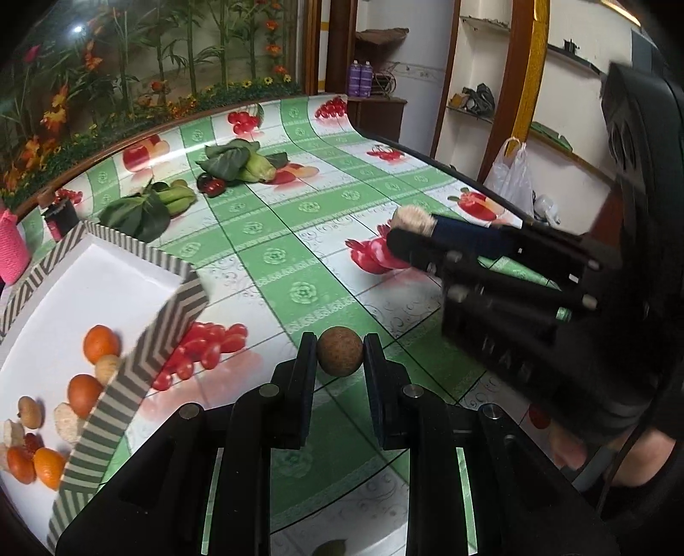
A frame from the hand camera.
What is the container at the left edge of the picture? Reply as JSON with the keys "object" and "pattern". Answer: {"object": "open box or tray", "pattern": "chevron stripes"}
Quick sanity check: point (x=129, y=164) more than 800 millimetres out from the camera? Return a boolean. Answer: False
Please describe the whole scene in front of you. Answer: A table is covered with a green and white checked cloth printed with fruit, and an open container on the left holds orange and pale brown items. Leafy greens lie farther back on the table, near a wall decorated with plants and flowers. A black gripper reaches in from the bottom, another black device is on the right, and shelves stand in the background.
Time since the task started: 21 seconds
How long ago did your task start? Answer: 21 seconds ago
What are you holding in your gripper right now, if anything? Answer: I am holding a small, round brown object between the tips of my two black fingers.
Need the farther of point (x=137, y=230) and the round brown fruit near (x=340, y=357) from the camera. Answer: Looking at point (x=137, y=230) and the round brown fruit near (x=340, y=357), the one further back is point (x=137, y=230).
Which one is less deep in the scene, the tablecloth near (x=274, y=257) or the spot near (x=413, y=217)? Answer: Between the spot near (x=413, y=217) and the tablecloth near (x=274, y=257), the nearer to the camera turns out to be the spot near (x=413, y=217).
